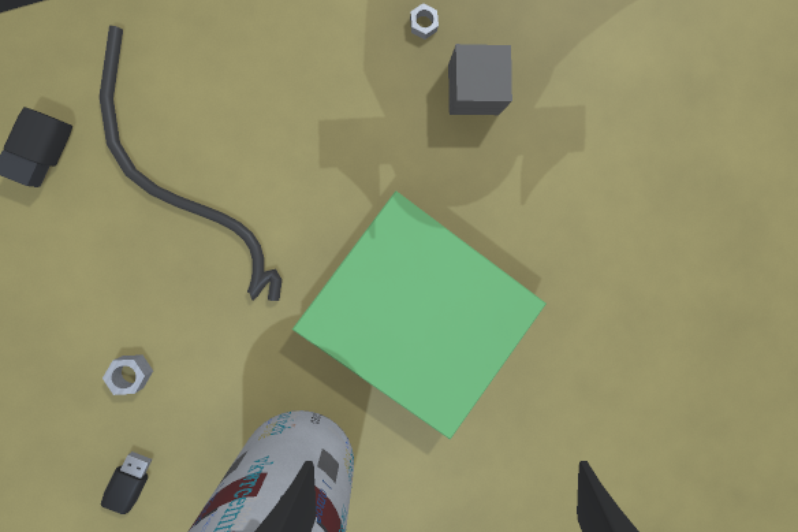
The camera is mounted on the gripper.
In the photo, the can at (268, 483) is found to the left of the gripper.
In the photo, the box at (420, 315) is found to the left of the gripper.
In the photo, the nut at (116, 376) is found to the left of the gripper.
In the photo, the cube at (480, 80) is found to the right of the gripper.
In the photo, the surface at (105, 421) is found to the left of the gripper.
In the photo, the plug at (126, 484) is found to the left of the gripper.
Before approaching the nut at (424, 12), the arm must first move 1.3 centimeters to the left and 17.6 centimeters up.
